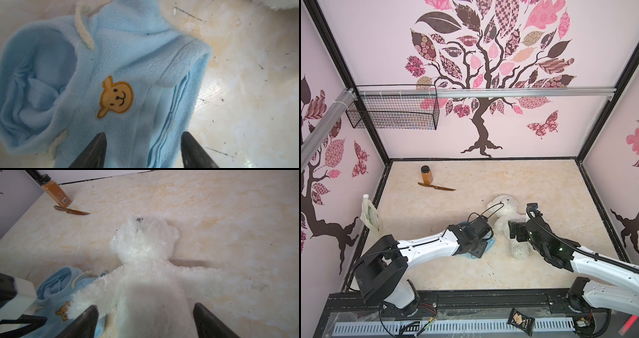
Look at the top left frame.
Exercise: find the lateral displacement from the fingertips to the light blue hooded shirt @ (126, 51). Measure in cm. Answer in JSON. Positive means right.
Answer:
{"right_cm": -1.2}
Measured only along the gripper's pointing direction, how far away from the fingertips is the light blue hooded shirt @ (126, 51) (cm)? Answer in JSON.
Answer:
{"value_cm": 3.4}
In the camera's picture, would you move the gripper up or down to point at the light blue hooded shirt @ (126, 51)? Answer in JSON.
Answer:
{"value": "up"}
